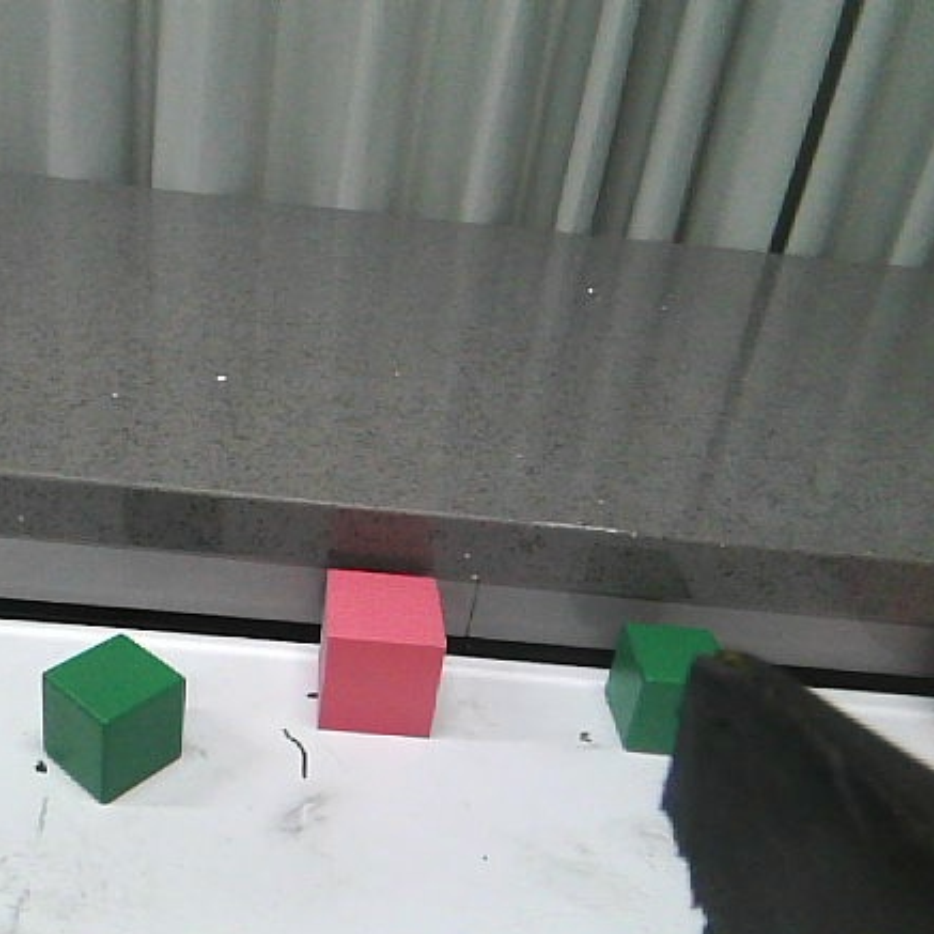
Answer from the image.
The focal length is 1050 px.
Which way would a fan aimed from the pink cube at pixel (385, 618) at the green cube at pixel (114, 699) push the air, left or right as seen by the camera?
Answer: left
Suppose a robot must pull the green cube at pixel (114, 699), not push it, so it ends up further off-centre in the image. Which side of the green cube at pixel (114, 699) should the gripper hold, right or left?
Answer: left
